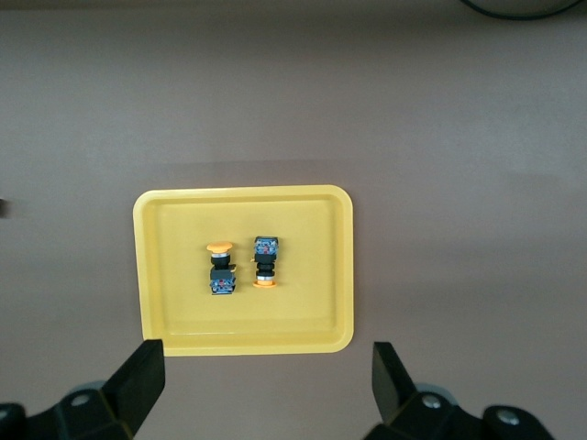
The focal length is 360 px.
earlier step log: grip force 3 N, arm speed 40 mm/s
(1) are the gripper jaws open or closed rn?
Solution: Open
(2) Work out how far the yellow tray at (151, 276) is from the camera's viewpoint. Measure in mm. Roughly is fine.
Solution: 560 mm
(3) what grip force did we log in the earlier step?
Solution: The logged grip force was 3 N.
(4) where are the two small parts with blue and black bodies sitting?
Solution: They're both on the yellow tray.
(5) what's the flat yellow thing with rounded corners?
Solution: It's a shallow plastic tray.
